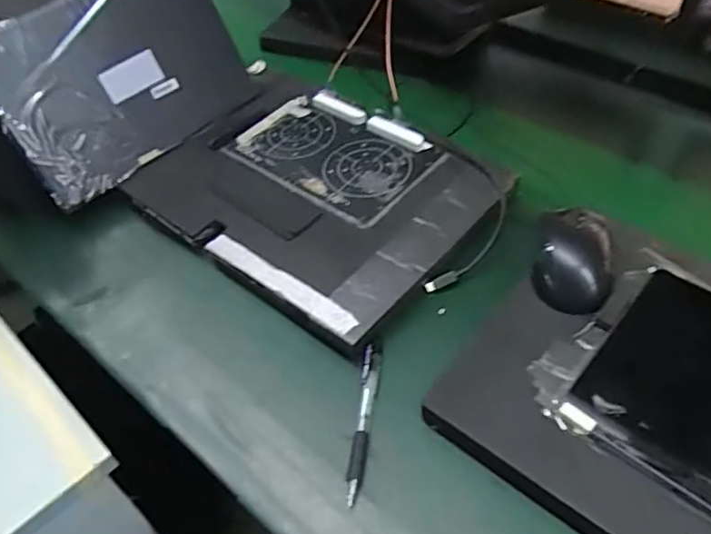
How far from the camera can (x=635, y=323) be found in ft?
2.069

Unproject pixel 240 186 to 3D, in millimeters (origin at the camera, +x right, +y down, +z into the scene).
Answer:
(-113, -79, 579)

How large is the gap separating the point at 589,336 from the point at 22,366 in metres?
0.569

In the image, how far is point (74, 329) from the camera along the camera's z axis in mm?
528

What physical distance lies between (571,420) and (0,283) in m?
0.806

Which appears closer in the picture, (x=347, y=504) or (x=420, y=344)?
(x=347, y=504)

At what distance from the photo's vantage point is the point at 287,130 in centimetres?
63.3

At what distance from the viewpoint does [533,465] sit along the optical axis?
39.2 centimetres

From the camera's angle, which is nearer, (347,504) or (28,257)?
(347,504)

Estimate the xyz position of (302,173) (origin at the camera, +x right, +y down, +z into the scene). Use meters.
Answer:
(-0.053, -0.093, 0.591)

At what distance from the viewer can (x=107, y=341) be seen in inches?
20.33

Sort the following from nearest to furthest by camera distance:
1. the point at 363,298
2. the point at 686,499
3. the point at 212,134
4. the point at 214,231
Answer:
the point at 686,499
the point at 363,298
the point at 214,231
the point at 212,134

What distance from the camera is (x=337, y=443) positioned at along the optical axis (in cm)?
43.1

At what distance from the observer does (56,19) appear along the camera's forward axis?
21.27 inches

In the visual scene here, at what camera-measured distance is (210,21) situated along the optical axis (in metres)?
0.626

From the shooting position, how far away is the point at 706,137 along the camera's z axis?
726 mm

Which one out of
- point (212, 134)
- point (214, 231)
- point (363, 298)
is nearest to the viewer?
point (363, 298)

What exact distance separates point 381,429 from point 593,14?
28.17 inches

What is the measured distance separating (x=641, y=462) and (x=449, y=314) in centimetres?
18.8

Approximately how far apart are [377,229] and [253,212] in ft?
0.389

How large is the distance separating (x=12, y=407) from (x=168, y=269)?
0.729 feet

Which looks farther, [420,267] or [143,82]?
[143,82]

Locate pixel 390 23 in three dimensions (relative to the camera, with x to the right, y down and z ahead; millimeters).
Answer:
(40, -285, 684)
